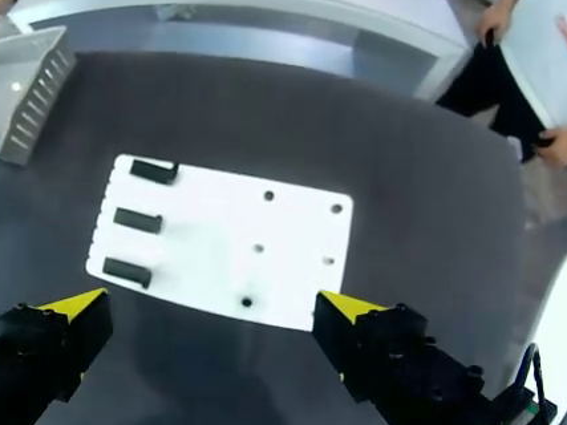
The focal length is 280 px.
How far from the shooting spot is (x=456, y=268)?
33.0cm

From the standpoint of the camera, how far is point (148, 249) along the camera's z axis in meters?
0.291

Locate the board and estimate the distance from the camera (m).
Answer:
(227,239), 0.303 m

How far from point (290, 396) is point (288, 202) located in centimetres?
22.9

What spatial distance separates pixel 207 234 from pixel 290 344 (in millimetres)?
156

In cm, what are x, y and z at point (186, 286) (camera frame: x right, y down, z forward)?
(-10.3, 8.2, 28.8)

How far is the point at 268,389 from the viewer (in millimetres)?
279

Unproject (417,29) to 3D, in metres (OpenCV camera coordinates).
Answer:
(0.277, -0.331, 0.408)

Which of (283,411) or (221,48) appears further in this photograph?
(221,48)

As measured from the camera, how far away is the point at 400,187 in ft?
1.129

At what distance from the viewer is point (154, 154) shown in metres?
0.317

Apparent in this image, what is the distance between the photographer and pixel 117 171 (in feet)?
0.991

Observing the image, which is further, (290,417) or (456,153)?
(456,153)

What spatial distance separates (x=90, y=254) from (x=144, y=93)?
0.763 feet

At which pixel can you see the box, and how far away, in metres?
(7,94), 0.306 metres

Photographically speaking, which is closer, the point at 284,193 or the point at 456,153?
the point at 284,193

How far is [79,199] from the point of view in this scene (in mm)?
293

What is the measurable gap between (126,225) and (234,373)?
0.683ft

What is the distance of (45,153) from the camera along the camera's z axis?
0.975 feet
